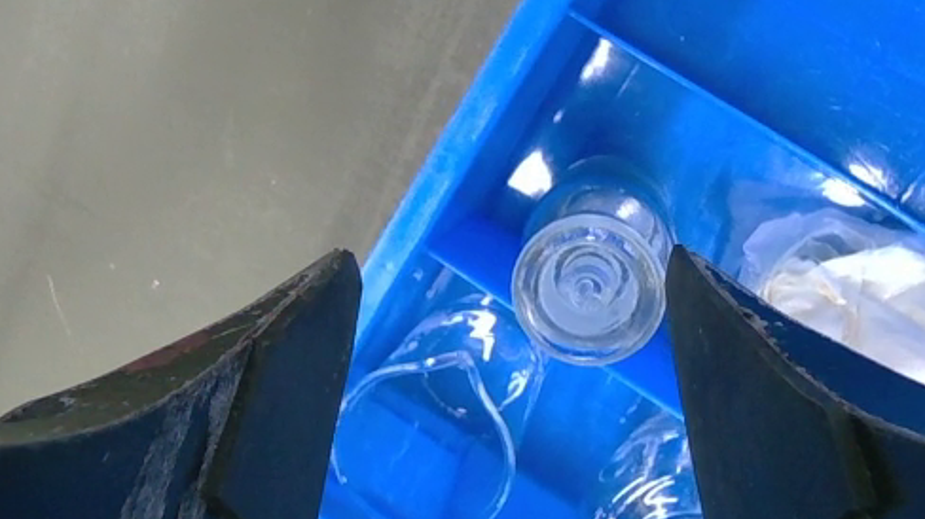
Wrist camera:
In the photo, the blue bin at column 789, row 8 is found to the right of the gripper.
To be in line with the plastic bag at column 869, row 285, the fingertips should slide 11.2 centimeters right.
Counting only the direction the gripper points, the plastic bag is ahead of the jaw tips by 4.3 centimeters.
